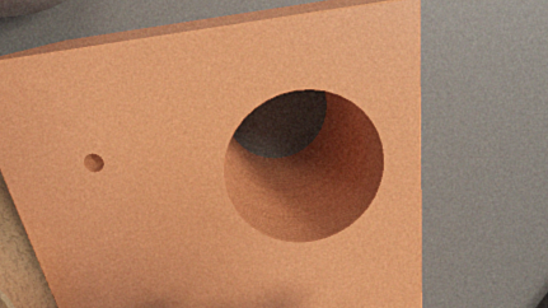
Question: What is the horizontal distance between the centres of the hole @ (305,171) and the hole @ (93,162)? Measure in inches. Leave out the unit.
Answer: 2.1

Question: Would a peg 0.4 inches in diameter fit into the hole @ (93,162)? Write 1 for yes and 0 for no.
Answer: 0

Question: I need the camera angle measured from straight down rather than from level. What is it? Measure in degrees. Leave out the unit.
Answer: 19

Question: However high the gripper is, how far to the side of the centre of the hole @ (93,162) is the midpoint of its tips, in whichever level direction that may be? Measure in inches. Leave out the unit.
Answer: 2.5

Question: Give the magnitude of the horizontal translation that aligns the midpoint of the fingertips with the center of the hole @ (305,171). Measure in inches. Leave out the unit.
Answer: 1.3

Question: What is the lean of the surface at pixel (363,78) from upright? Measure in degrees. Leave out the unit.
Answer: 90

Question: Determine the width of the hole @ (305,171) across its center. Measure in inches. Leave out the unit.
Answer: 1.7

